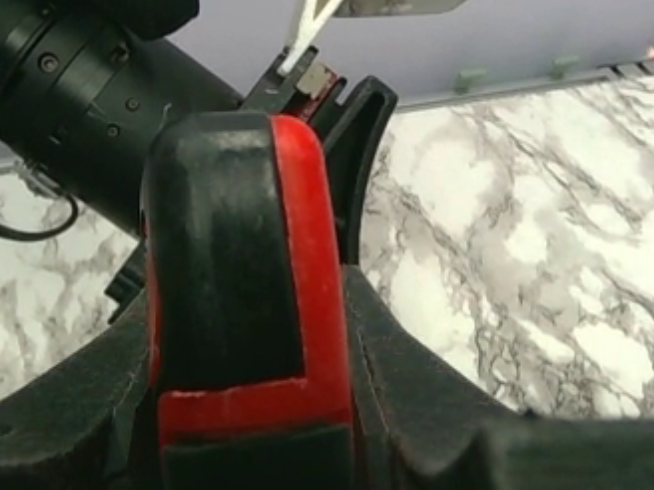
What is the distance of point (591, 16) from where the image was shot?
0.739m

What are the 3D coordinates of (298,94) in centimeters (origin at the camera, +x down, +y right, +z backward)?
(-4.3, -0.8, -21.9)

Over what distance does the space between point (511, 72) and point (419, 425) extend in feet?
2.381

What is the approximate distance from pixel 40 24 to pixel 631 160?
54.6 cm

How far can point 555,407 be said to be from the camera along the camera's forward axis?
483mm

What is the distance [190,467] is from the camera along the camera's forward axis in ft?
0.254

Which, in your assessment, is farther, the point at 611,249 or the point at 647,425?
the point at 611,249

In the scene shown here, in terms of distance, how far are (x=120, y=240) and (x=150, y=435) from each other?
0.480 m

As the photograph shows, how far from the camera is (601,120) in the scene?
2.226ft

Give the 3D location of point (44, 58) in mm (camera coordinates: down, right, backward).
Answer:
(-52, -78, -211)

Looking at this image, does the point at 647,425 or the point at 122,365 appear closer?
the point at 647,425

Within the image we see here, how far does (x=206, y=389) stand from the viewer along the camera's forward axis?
0.259ft

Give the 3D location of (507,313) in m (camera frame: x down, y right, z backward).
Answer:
(0.045, 0.120, -0.528)

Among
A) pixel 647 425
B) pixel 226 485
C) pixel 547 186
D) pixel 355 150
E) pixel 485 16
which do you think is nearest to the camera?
pixel 647 425

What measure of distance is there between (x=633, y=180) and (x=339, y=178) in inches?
18.79

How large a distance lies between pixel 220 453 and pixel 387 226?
50.2 centimetres

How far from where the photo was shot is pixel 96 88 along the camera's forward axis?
215 mm

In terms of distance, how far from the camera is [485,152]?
640mm

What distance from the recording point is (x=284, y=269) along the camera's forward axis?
81mm

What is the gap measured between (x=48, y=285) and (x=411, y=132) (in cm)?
31.2

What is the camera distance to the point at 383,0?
0.232 m

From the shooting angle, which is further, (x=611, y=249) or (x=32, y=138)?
(x=611, y=249)

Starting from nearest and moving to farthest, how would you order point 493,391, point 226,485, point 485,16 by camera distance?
point 226,485 < point 493,391 < point 485,16
